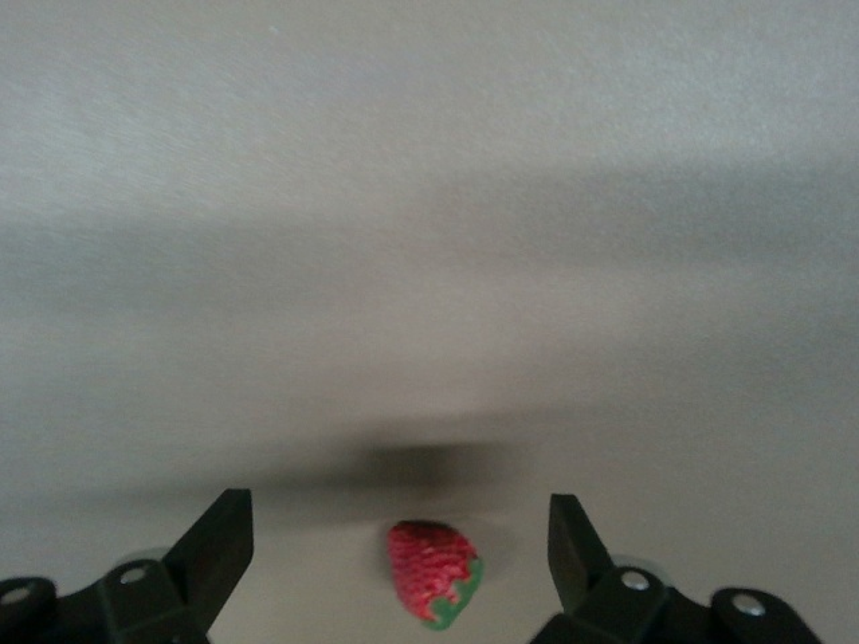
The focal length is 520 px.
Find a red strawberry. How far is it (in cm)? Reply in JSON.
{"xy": [436, 566], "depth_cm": 17.5}
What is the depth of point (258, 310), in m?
0.170
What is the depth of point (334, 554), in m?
0.196
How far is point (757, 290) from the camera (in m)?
0.170
